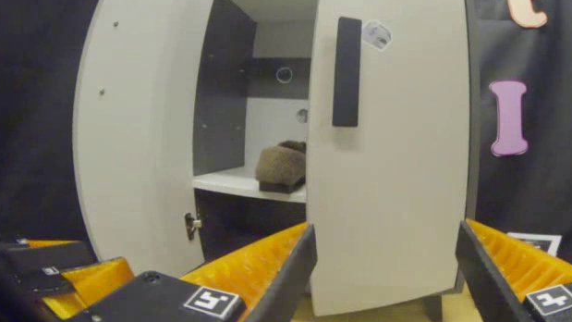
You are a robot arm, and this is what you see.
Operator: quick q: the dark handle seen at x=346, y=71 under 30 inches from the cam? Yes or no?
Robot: yes
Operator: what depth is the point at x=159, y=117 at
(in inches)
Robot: The estimated depth of the point at x=159, y=117 from the camera is 17.8 inches.
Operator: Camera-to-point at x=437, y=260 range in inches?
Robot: The estimated depth of the point at x=437, y=260 from the camera is 16.6 inches.
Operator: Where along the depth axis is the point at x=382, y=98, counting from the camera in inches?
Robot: The estimated depth of the point at x=382, y=98 from the camera is 16.2 inches.
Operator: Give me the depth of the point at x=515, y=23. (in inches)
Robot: The point at x=515, y=23 sits 29.4 inches from the camera.
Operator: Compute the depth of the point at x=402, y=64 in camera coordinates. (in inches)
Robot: The distance between the lens and the point at x=402, y=64 is 15.7 inches.
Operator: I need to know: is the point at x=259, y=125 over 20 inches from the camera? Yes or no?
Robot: yes
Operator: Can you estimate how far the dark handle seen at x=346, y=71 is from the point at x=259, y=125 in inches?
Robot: The distance of the point at x=259, y=125 from the dark handle seen at x=346, y=71 is about 16.3 inches.
